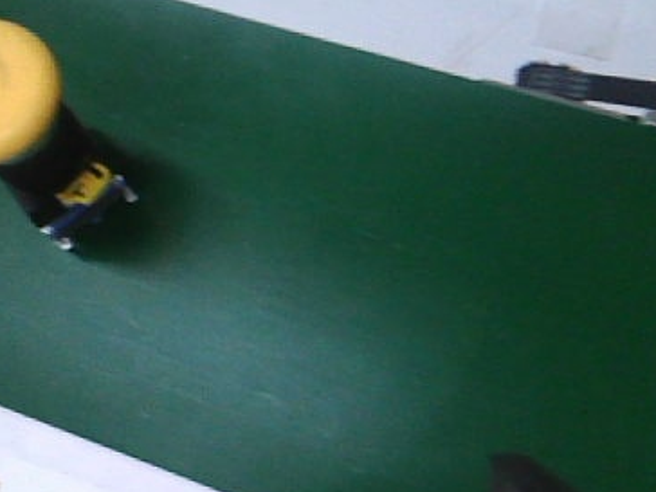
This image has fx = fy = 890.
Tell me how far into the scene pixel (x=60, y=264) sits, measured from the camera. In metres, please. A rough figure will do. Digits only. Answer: 0.28
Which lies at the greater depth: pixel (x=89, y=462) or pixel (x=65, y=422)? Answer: pixel (x=89, y=462)
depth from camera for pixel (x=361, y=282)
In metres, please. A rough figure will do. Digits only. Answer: 0.27
